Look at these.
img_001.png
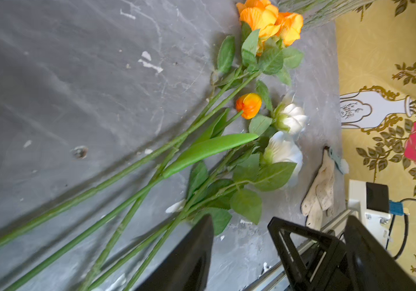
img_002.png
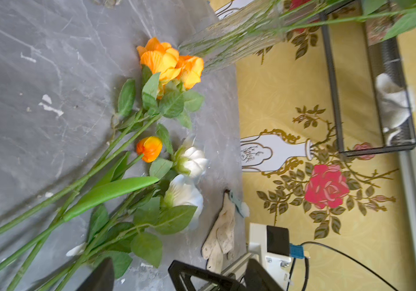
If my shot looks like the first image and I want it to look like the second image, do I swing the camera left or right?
right

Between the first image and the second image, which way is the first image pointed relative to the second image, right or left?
left

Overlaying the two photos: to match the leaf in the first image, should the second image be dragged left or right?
right

